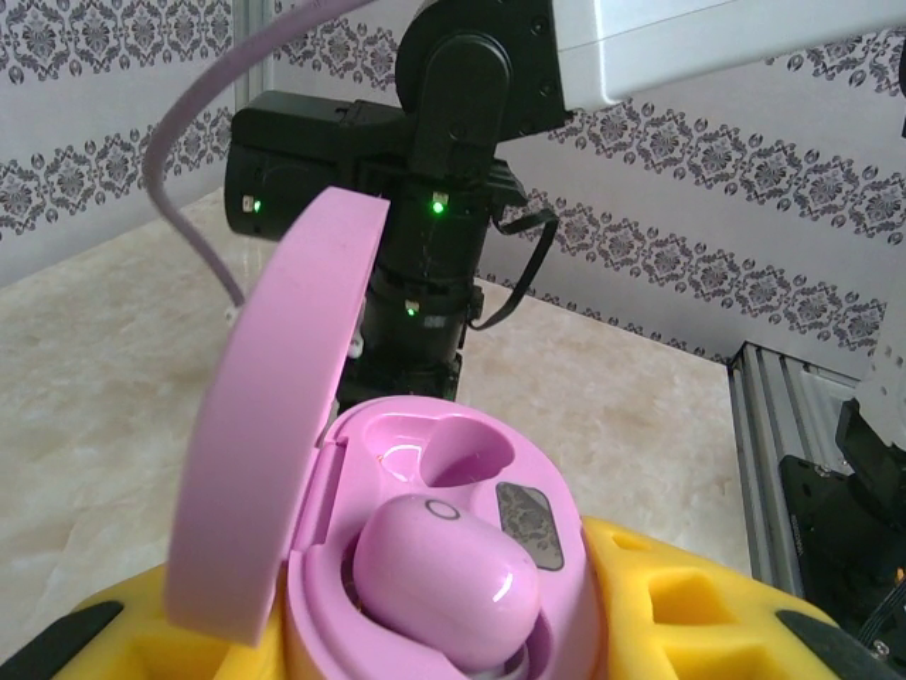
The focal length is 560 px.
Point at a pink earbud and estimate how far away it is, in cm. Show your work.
Position in the image: (442, 577)
Endpoints: (362, 530), (531, 628)
Apparent size = √((531 - 362)² + (628 - 530)²) = 195 px
True size ≈ 2.2 cm
Distance = focal length × true size / apparent size = 560 × 2.2 / 195 = 6.3 cm
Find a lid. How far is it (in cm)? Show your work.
Position in the image: (265, 410)
Endpoints: (208, 391), (323, 425)
Apparent size = √((323 - 208)² + (425 - 391)²) = 120 px
True size ≈ 1.2 cm
Distance = focal length × true size / apparent size = 560 × 1.2 / 120 = 5.6 cm
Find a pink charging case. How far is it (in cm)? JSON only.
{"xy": [278, 496], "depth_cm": 5.4}
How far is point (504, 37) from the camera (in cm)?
21.1
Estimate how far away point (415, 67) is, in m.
0.219
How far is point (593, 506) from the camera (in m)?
0.449
